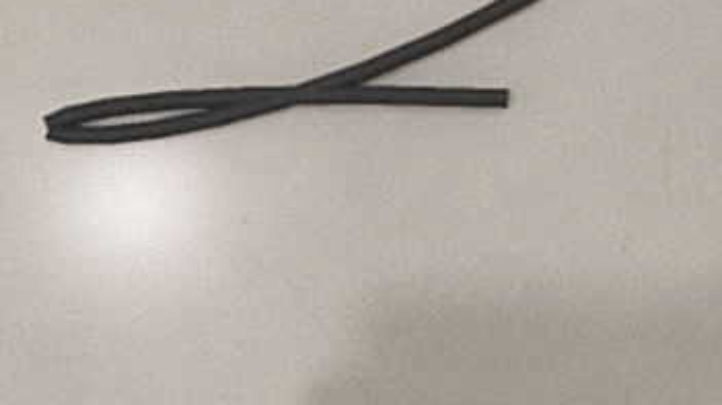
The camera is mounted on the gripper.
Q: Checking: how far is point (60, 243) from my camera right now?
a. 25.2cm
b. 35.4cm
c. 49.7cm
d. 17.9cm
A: a
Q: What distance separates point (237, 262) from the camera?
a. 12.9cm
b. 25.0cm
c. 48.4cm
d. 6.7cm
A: b
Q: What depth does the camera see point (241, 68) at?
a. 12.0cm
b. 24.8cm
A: b
